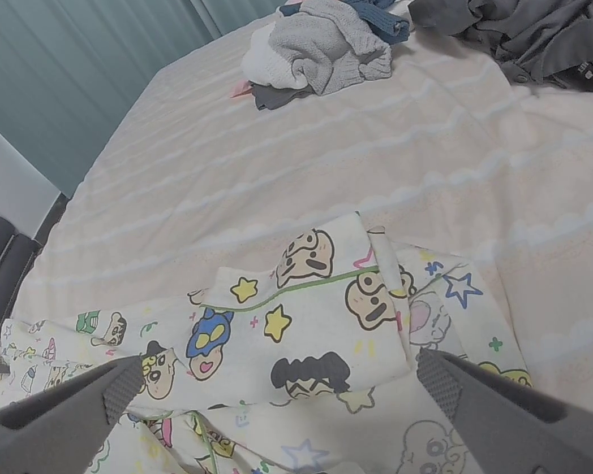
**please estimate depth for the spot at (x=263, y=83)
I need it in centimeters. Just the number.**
42.9

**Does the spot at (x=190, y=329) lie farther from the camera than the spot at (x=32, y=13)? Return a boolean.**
false

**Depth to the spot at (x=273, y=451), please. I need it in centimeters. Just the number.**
16.7

